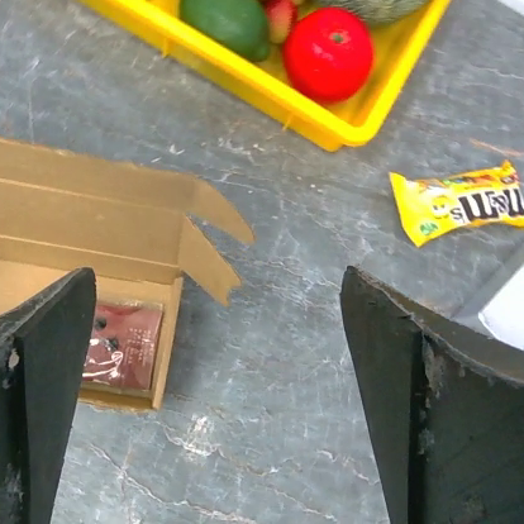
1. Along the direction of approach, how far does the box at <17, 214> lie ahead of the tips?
11.3 centimeters.
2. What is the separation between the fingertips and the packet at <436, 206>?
32.4 centimeters.
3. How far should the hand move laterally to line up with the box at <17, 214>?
12.2 centimeters to the left.
